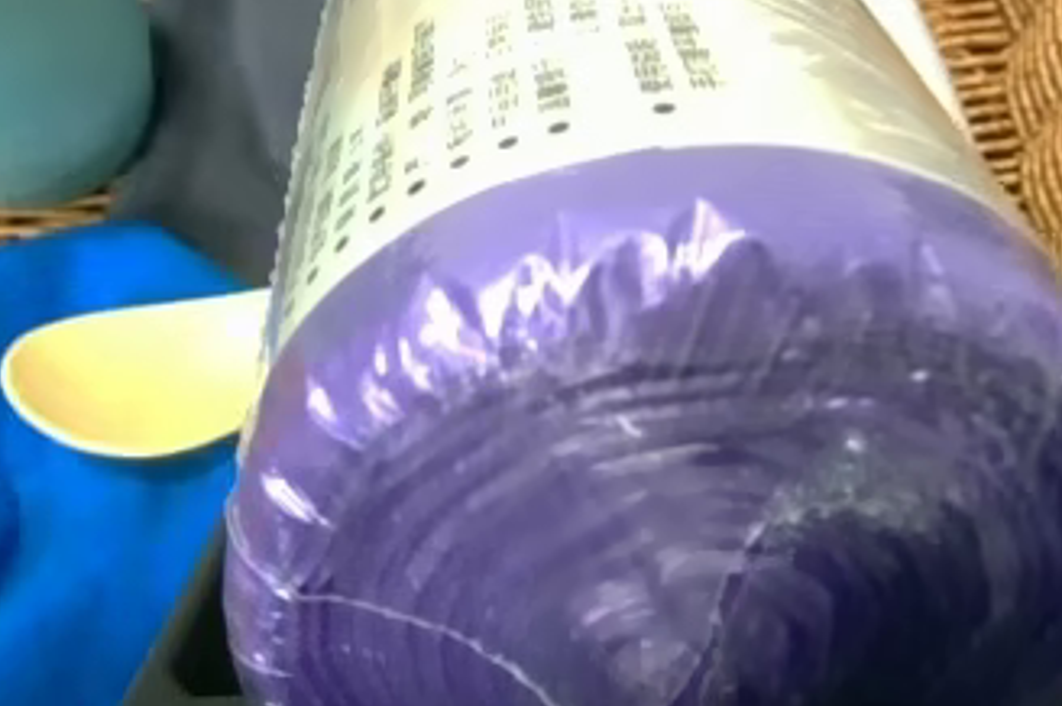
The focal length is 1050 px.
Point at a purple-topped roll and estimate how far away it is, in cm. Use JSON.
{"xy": [691, 516], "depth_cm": 5.8}
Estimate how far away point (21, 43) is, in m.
0.190
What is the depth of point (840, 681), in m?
0.065
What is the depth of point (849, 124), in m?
0.063
